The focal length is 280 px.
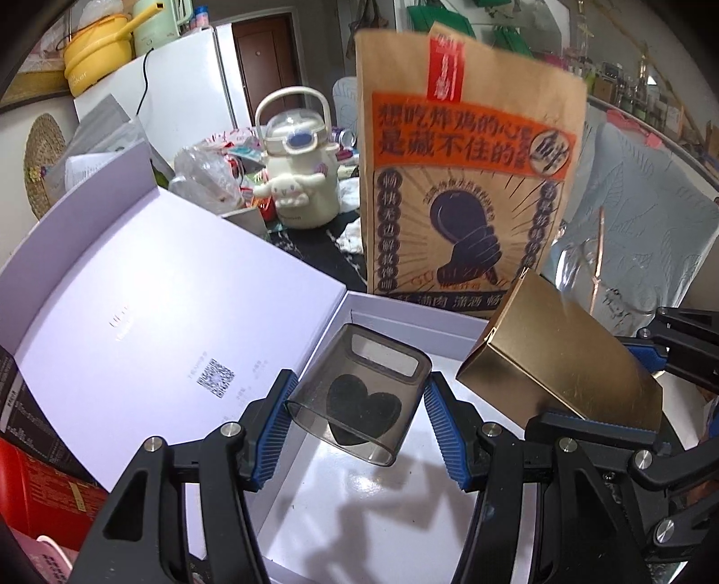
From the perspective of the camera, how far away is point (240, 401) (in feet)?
0.486

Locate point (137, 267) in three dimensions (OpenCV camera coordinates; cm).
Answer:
(-17.0, -2.8, 16.0)

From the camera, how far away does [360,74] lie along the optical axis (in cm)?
10.4

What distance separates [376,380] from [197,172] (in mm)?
308

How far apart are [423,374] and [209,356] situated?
5.13 inches

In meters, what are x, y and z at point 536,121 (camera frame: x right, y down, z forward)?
(0.106, -0.108, 0.111)

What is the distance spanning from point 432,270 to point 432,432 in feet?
0.410

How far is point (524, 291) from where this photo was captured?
0.090 metres

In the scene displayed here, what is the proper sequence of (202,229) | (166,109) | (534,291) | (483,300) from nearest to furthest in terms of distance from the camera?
(534,291) < (202,229) < (483,300) < (166,109)

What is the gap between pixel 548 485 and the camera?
0.176 feet

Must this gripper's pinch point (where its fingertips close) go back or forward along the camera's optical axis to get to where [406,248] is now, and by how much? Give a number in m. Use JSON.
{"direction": "forward", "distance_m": 0.060}

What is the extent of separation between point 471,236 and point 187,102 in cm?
82.3

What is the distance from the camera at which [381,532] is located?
0.143 m

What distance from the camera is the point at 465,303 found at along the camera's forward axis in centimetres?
22.5

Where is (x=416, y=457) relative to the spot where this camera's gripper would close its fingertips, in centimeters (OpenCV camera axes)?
(4.3, 7.9, 4.9)

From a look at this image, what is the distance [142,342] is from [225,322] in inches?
2.46

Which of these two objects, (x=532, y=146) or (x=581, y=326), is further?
(x=532, y=146)

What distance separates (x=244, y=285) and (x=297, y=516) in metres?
0.175

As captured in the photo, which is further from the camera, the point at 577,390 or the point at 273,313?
the point at 273,313

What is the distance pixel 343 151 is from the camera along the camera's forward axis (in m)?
0.523

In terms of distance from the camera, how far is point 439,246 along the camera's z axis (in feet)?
0.615

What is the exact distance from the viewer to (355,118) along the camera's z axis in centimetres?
59.3

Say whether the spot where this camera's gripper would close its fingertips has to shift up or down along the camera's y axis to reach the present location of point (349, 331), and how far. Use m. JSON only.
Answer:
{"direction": "up", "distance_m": 0.024}

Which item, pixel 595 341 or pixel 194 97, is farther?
pixel 194 97

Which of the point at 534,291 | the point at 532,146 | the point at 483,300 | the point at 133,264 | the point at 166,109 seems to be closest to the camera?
the point at 534,291

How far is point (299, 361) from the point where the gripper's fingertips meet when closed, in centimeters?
5.8

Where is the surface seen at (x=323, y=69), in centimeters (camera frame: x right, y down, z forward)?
(-38.6, -259.7, 222.0)
